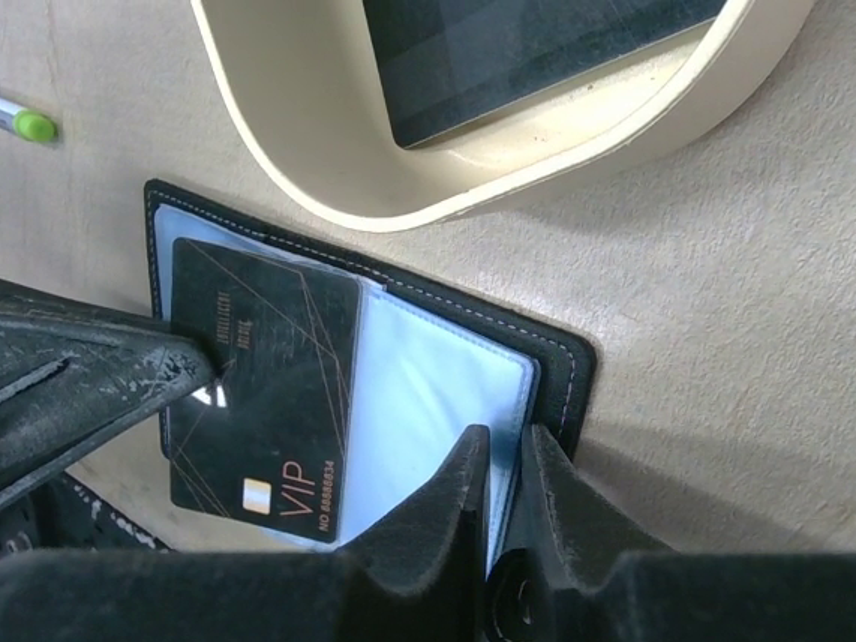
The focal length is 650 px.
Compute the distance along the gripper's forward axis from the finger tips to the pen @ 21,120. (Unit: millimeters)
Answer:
About 126 millimeters
